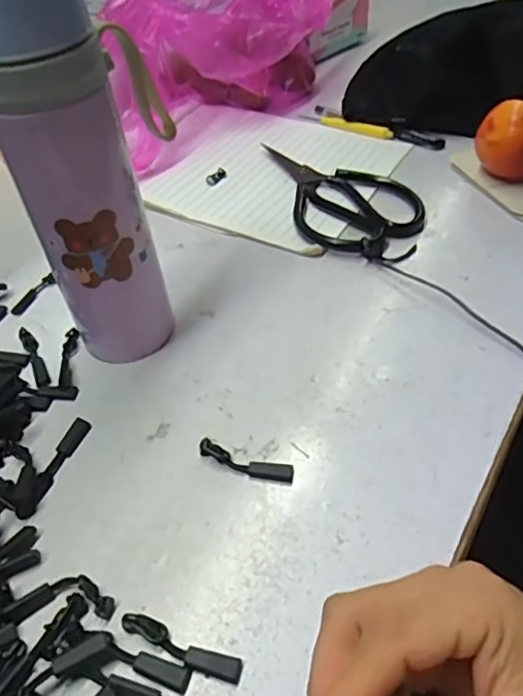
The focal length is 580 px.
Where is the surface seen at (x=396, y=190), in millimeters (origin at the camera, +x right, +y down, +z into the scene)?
(114, -133, 484)

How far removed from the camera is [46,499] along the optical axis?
31.9cm

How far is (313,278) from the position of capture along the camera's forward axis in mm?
423

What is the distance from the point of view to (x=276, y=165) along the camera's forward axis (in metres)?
0.528

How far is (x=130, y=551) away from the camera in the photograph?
29.5cm

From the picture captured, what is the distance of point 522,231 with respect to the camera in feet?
1.440

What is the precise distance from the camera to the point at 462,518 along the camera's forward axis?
0.964 ft

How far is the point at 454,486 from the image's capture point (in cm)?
30.5

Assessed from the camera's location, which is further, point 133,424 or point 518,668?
point 133,424

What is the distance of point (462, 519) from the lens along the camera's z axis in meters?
0.293

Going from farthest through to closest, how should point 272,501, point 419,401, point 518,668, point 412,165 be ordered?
point 412,165 → point 419,401 → point 272,501 → point 518,668

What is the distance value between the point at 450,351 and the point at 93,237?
22.4 cm

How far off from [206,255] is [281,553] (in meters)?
0.242

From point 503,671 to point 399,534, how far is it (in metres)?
0.098

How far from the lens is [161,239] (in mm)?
473

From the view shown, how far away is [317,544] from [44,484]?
0.152 m

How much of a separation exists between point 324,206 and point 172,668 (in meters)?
0.348

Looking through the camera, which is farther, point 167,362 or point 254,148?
point 254,148

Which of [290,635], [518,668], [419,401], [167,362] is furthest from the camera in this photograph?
[167,362]

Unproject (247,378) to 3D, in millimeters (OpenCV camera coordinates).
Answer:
(-9, 19, 364)

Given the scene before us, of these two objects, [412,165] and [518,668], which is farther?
[412,165]

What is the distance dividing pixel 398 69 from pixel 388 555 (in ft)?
1.443

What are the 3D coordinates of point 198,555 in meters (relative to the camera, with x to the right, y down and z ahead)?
(-0.031, 0.101, 0.292)
